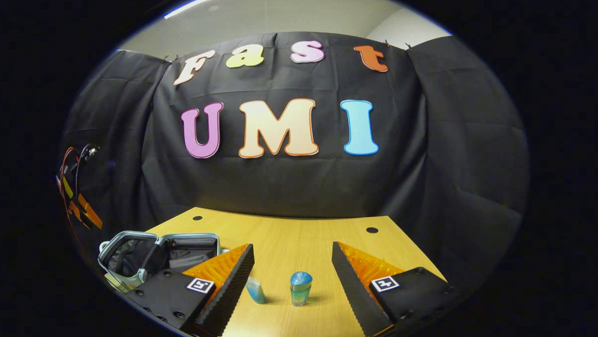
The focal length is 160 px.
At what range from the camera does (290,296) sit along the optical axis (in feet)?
0.923

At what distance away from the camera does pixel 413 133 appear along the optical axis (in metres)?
0.758

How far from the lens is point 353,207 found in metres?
0.751

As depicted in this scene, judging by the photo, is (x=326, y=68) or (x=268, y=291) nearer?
(x=268, y=291)

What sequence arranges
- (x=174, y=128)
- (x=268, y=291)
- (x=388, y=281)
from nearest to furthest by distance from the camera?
(x=388, y=281) < (x=268, y=291) < (x=174, y=128)

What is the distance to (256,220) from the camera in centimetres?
71.5

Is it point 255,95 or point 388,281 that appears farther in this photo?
point 255,95

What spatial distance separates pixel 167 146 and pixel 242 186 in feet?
1.977

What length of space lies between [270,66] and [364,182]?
0.889 metres

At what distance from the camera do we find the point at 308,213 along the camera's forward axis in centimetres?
75.8

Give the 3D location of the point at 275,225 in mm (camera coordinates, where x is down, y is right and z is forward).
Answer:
(297, -107, 679)

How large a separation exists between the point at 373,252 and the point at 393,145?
60.3 centimetres

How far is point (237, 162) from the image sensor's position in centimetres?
73.1

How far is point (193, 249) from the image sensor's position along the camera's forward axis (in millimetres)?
402

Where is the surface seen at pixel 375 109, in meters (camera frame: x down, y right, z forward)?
(-0.369, 0.419, 0.743)

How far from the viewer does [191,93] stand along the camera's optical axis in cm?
72.1

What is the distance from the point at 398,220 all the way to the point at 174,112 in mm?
1607
